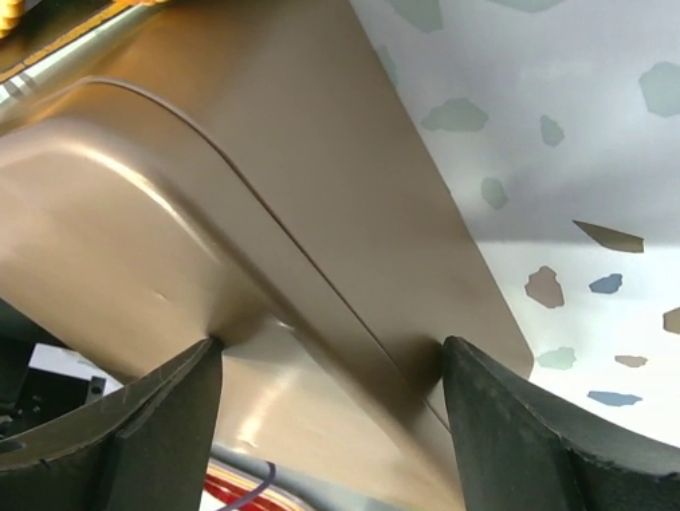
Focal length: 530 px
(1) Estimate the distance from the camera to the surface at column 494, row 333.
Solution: Estimated at 17.4 centimeters.
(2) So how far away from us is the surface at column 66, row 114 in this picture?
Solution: 9.2 centimeters or so.
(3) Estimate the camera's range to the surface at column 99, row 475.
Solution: I'd say 7.1 centimeters.
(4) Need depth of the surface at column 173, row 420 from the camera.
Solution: About 10.4 centimeters.
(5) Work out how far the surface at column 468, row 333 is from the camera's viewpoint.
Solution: 16.0 centimeters.
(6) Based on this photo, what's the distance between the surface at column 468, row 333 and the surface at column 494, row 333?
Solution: The distance is about 1.8 centimeters.
